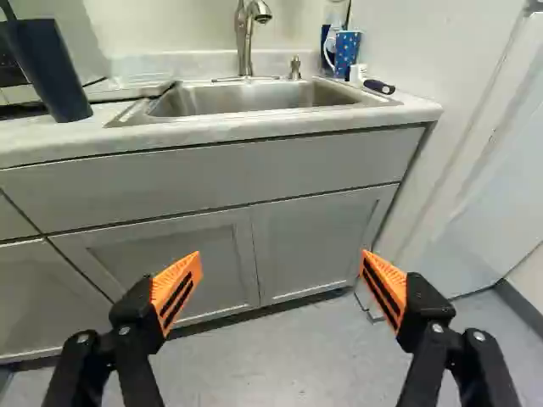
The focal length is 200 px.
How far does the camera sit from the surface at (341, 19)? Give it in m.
approximately 0.785 metres
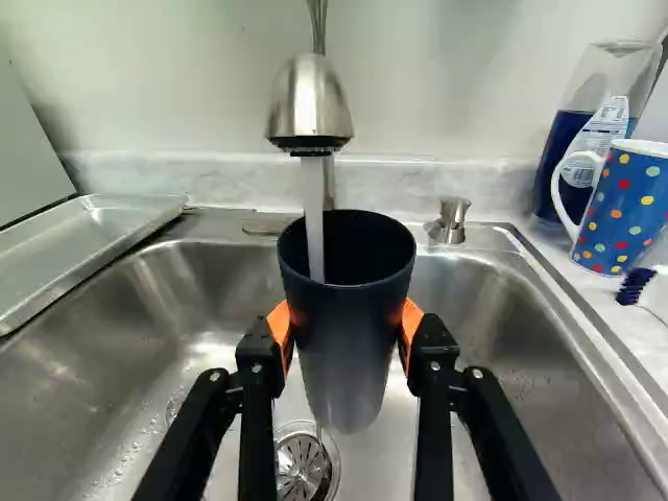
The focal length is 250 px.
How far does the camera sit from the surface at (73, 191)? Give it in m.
approximately 0.456 metres
